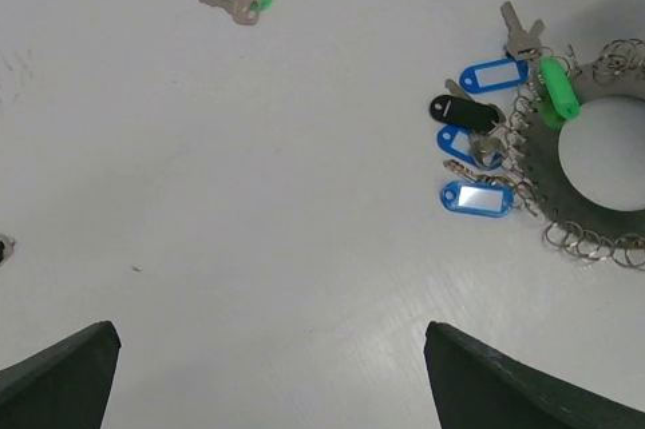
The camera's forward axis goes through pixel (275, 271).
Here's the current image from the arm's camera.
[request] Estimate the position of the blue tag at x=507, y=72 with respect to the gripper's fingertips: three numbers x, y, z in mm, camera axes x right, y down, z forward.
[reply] (173, -163, 233)
